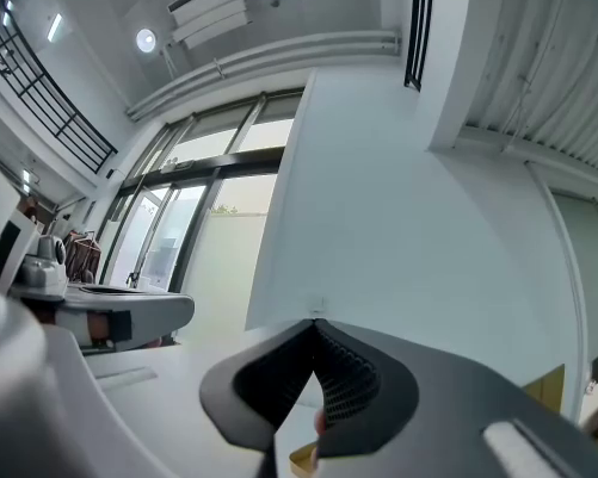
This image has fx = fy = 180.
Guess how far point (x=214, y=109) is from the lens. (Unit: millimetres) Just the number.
3012
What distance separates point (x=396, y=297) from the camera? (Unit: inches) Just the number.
31.3
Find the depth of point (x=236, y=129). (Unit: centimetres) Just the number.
226.6
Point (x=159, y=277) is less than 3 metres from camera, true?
yep
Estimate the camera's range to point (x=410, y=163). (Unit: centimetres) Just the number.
106.7
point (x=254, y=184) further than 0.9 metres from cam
yep
